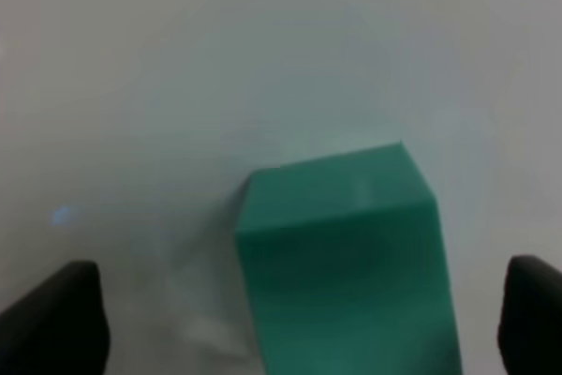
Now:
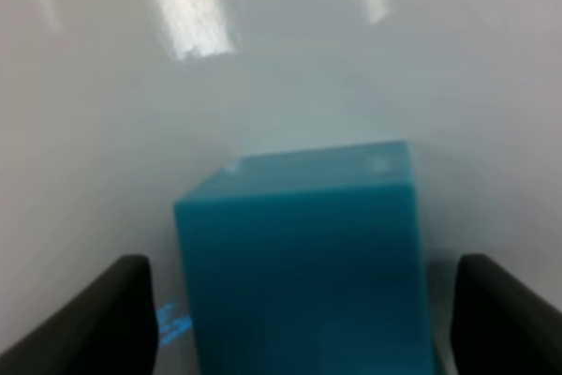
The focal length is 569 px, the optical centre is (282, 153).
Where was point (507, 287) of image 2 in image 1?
on the gripper
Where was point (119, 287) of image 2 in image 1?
on the gripper
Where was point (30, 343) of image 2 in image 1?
on the gripper
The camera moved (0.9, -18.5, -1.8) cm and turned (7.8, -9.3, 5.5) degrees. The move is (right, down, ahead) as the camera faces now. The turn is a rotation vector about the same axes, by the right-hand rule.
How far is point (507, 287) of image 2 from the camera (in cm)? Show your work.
Same point in image 1: it moves with the camera, so can't triangulate
Estimated depth ≈ 10.1 cm
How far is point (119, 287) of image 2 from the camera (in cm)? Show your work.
Same point in image 1: it moves with the camera, so can't triangulate
Estimated depth ≈ 10.3 cm
